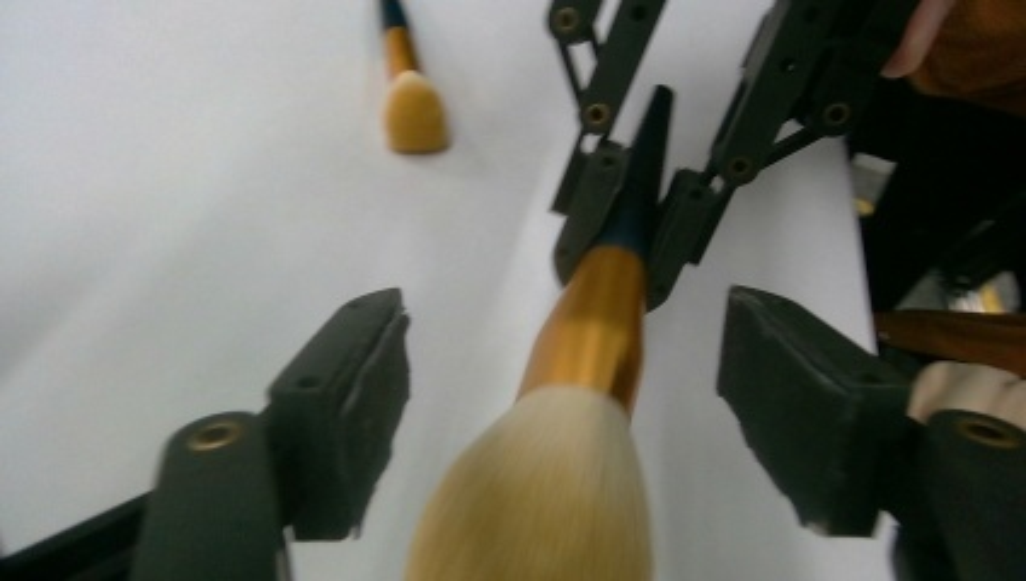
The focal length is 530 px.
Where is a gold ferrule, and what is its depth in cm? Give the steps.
Position in the image: (586, 354)
Endpoints: (550, 318), (641, 333)
Size in pixels = sqrt((641 - 550)^2 + (333 - 318)^2) = 92 px
Actual size ≈ 2.0 cm
Distance from the camera = focal length * actual size / size in pixels = 530 * 2.0 / 92 = 11.5 cm
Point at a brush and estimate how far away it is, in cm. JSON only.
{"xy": [535, 514], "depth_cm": 7.9}
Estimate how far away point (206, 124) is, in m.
0.230
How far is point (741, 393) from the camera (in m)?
0.094
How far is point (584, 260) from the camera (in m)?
0.138
